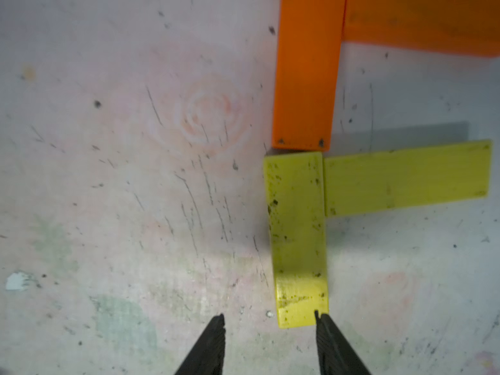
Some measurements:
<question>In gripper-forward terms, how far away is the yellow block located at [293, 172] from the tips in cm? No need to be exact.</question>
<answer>4</answer>
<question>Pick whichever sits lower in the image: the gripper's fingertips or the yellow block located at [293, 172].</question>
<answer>the gripper's fingertips</answer>
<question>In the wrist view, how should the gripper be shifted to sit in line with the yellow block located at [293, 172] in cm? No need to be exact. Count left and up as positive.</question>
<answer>[-1, +5]</answer>
